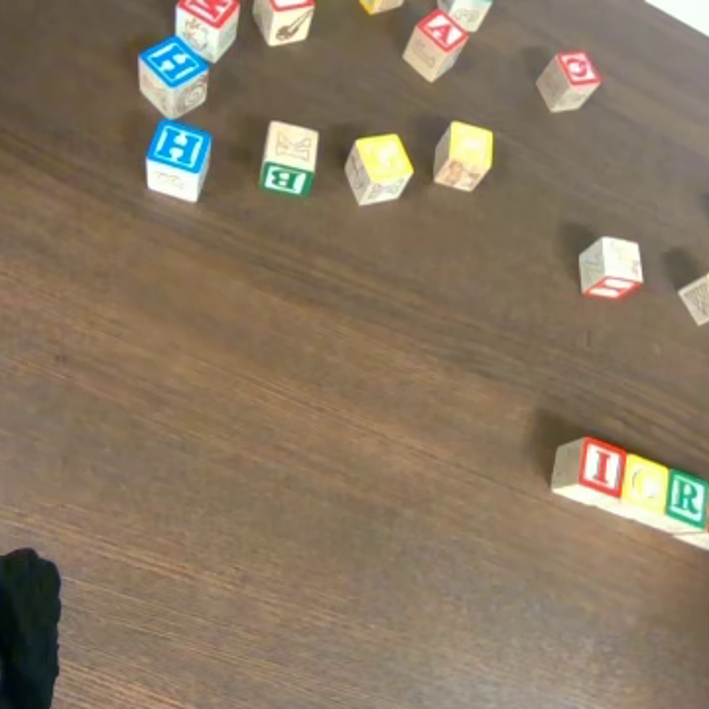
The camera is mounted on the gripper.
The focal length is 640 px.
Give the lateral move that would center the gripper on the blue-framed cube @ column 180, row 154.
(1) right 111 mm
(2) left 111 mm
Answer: 2
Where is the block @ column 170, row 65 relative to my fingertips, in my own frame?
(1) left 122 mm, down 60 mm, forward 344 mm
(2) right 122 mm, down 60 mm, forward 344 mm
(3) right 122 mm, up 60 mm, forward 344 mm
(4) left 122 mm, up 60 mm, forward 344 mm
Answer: 4
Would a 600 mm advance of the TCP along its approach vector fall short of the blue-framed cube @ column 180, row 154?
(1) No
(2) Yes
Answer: 1
